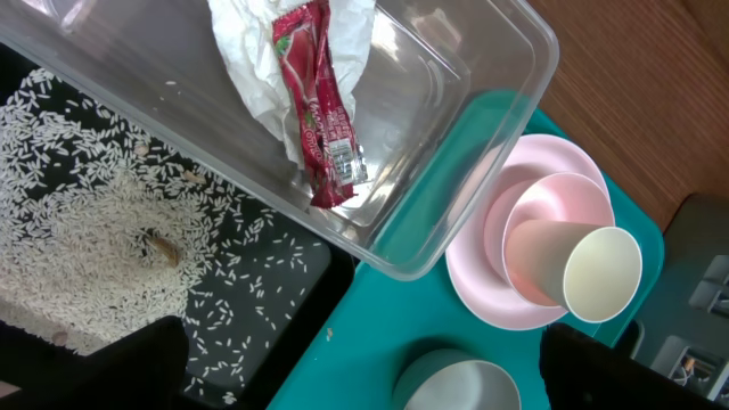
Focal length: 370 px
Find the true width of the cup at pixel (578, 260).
about 6.6 cm

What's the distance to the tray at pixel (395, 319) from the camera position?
about 34.0 cm

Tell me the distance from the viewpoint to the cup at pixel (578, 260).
about 27.2 cm

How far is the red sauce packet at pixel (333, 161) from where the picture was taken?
about 27.0 cm

